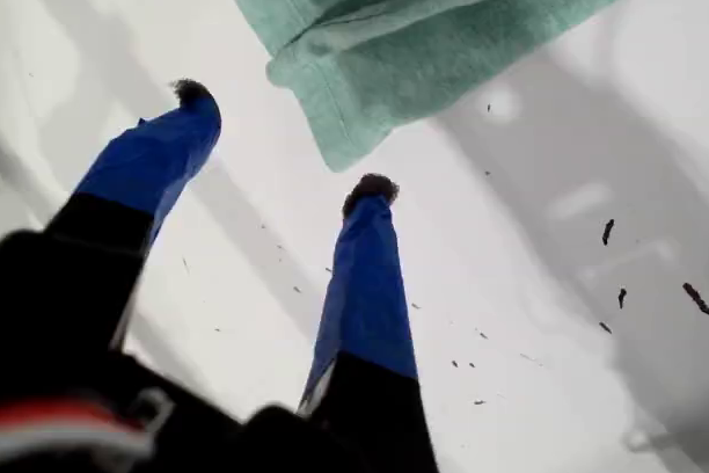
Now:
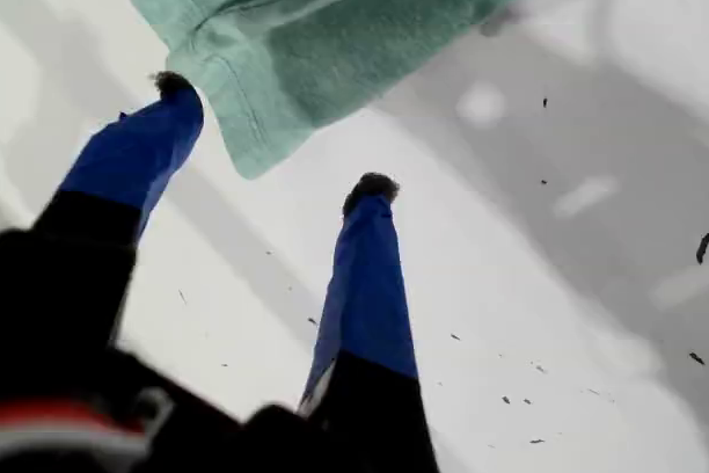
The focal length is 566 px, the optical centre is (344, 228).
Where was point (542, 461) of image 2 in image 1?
[486, 423]
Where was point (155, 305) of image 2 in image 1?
[159, 273]
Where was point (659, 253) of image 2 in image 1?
[575, 236]
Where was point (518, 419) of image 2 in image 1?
[464, 381]
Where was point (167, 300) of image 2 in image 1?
[170, 269]
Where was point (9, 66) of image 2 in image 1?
[54, 53]
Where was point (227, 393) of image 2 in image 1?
[216, 359]
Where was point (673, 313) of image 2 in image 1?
[587, 287]
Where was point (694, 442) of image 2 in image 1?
[607, 403]
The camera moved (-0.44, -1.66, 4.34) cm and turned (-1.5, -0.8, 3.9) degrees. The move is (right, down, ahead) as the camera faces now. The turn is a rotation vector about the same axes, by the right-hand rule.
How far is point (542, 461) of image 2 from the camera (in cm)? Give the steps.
Match in image 1: (486, 423)
Lens distortion: small
Corrected for the turn = (486, 423) rotated by (1.5, 0.8, -3.9) degrees = (506, 397)
Disparity in y = 397 - 461 = -64 px
Pixels from centre = 397 - 228 = 169 px
Depth = (focal length * move down - pixels from centre * move ahead) / disparity = (566 * (-1.66) - 169 * 4.34) / (-64) = (-939.56 - 733.46) / (-64) = -1673.02 / (-64) = 26.1 cm
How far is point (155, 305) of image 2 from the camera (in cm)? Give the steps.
Match in image 1: (159, 273)
Lens distortion: small
Corrected for the turn = (159, 273) rotated by (1.5, 0.8, -3.9) degrees = (171, 270)
Disparity in y = 270 - 305 = -35 px
Pixels from centre = 270 - 228 = 42 px
Depth = (focal length * move down - pixels from centre * move ahead) / disparity = (566 * (-1.66) - 42 * 4.34) / (-35) = (-939.56 - 182.28) / (-35) = -1121.84 / (-35) = 32.1 cm
